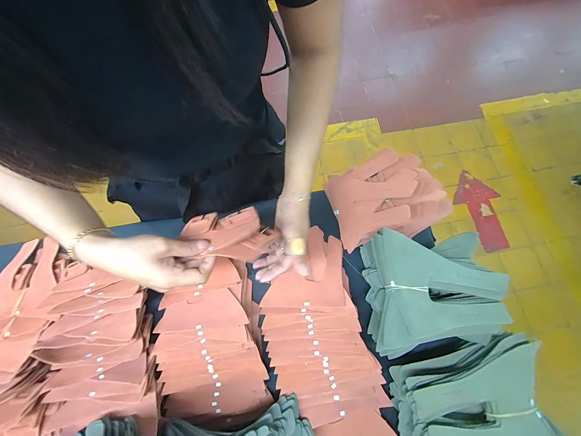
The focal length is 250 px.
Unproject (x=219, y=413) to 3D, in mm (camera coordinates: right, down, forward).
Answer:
(-122, 335, 433)

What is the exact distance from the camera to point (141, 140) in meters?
0.23

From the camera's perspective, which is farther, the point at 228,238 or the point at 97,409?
the point at 97,409

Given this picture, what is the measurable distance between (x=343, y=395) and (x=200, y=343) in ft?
0.85

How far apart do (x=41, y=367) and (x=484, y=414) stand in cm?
70.9

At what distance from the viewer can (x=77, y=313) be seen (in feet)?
1.38

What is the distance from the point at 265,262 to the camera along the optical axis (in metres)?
0.42

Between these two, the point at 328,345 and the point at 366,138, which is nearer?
the point at 328,345

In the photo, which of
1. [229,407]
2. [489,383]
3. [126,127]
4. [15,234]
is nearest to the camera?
[126,127]

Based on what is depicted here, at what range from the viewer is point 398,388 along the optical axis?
0.41 metres

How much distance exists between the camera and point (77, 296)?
0.43 m

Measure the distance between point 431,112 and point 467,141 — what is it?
27.0 centimetres

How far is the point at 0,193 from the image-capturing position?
28.1 cm

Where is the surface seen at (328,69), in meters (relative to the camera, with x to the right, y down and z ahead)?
(0.049, -0.190, 0.322)

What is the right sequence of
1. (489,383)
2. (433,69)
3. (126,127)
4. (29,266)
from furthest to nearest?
(433,69) > (29,266) > (489,383) > (126,127)

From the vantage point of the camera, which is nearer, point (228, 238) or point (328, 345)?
point (228, 238)

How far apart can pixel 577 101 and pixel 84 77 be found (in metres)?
2.38

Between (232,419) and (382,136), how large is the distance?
1.48m

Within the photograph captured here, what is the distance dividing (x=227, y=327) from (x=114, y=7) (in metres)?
0.42

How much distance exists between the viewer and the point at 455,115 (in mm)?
1529

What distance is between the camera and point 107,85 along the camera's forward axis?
18.2 cm

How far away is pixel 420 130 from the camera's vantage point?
1.49 meters

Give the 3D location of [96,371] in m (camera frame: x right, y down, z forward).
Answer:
(-0.310, 0.244, 0.403)
